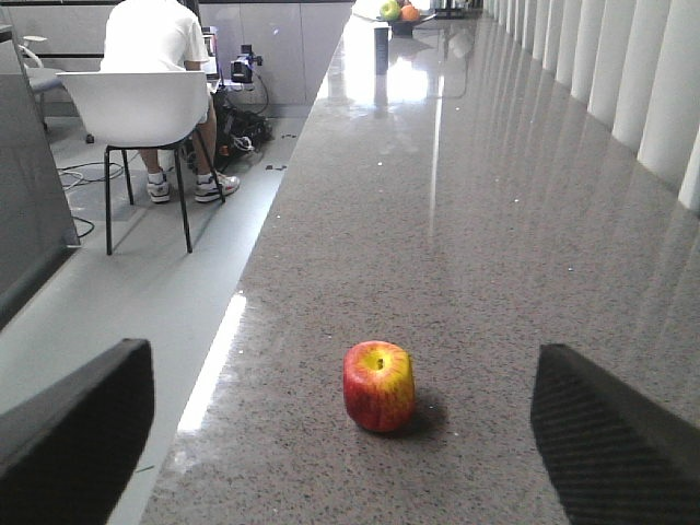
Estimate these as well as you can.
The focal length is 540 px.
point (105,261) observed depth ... 2.4 meters
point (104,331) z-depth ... 2.0 meters
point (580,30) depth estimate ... 1.4 meters
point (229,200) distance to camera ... 2.9 meters
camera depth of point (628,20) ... 1.1 meters
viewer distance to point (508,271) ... 0.7 meters
